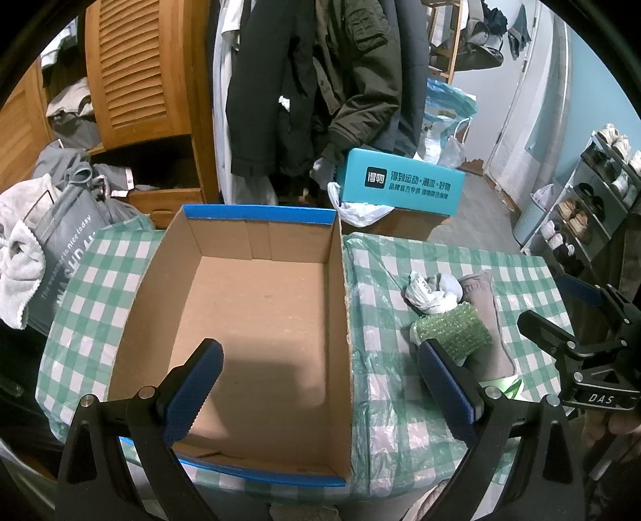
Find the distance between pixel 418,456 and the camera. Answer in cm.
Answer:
22.2
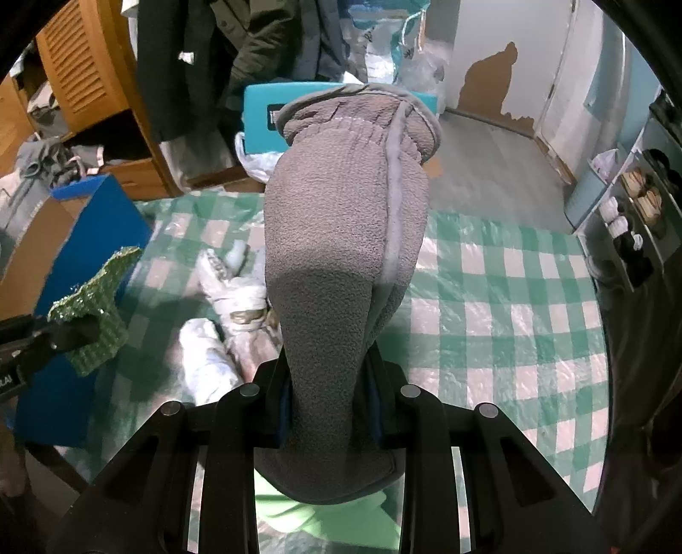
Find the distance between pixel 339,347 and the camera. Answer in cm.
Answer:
8.3
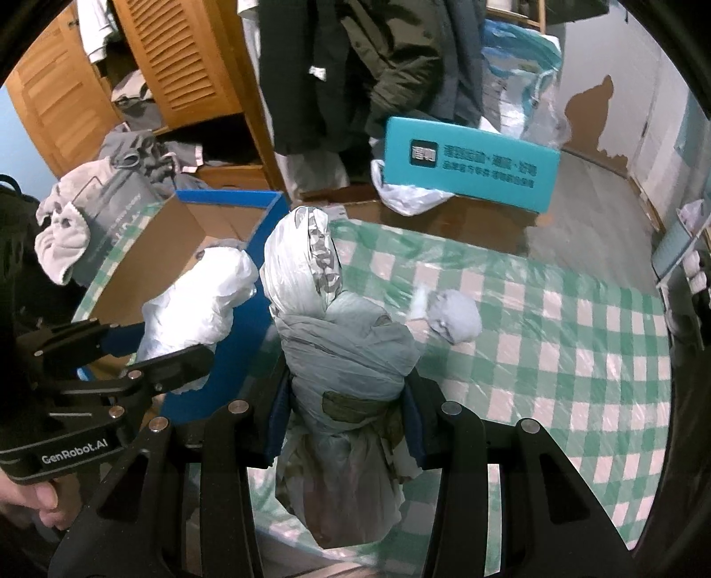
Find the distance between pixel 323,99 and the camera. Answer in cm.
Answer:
49.4
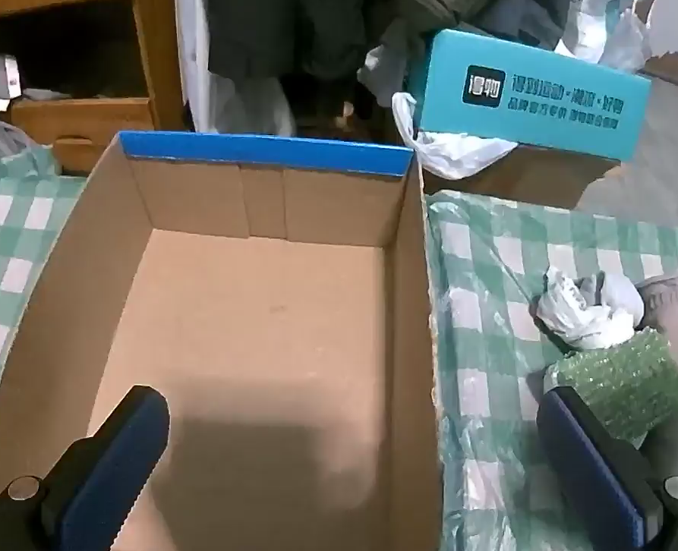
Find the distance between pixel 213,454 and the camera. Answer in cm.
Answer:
29.4
